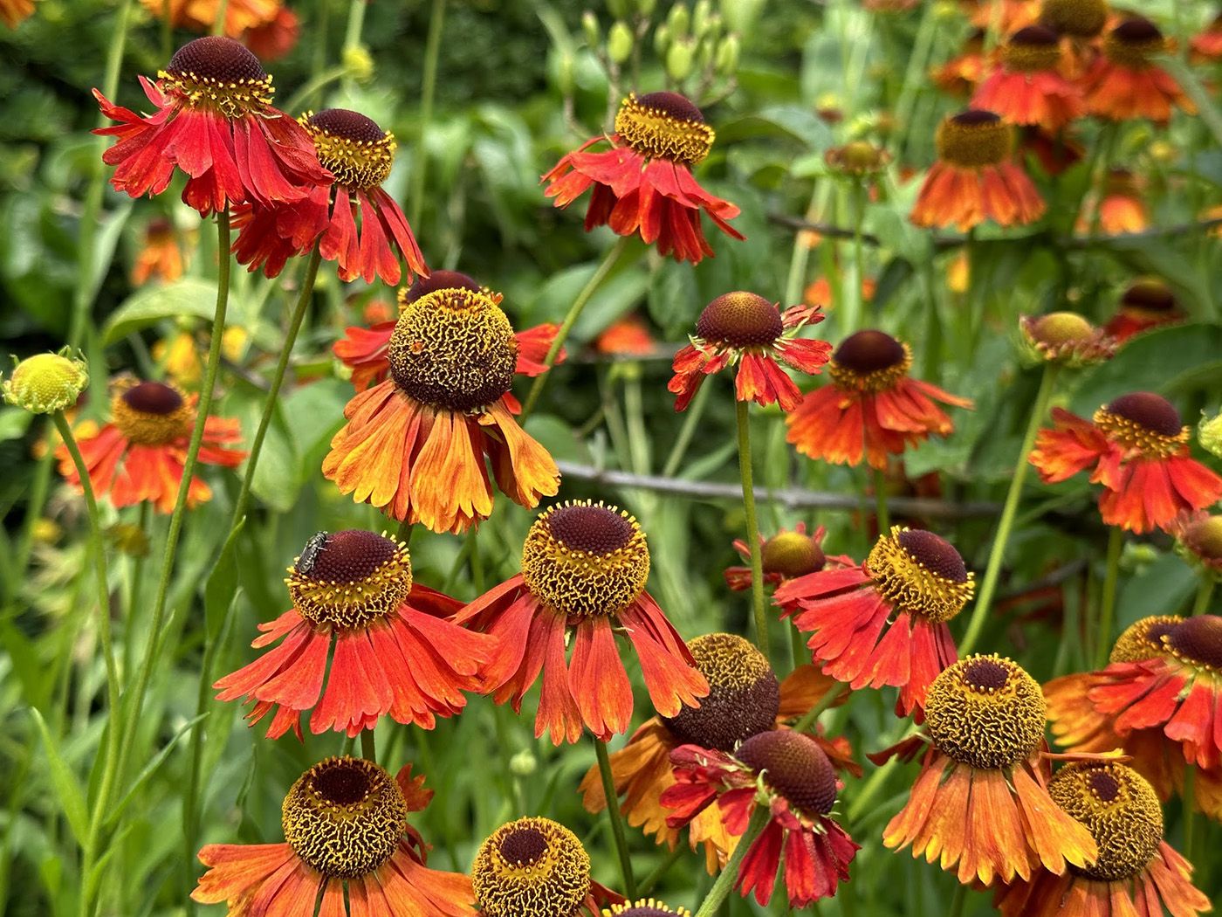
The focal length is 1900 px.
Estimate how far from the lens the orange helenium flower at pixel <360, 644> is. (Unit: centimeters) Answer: 31.0 centimetres, roughly.
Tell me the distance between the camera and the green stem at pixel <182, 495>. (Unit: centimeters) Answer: The camera is 31.3 centimetres from the green stem at pixel <182, 495>.
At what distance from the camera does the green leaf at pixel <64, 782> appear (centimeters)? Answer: The camera is 32.3 centimetres from the green leaf at pixel <64, 782>.
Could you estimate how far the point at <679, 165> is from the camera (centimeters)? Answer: Looks like 36.4 centimetres.
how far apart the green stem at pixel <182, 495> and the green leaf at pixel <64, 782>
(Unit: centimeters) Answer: That's roughly 5.5 centimetres.
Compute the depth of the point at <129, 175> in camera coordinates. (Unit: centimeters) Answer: 31.2 centimetres from the camera.
